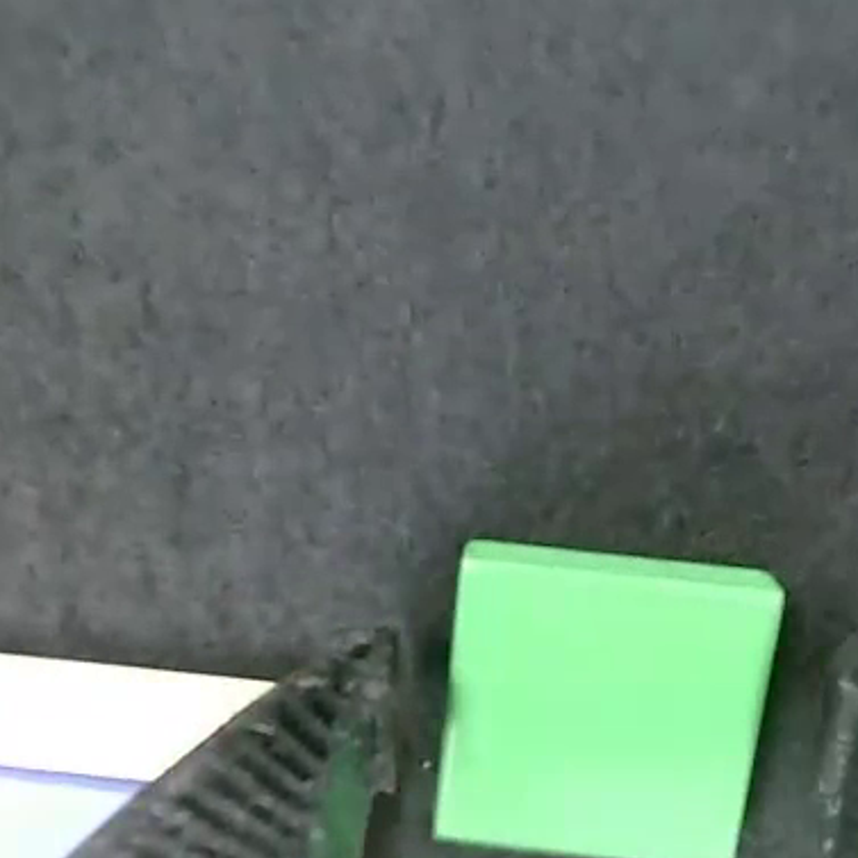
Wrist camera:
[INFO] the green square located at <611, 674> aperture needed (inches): 1.4
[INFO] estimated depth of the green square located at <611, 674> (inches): 4.6
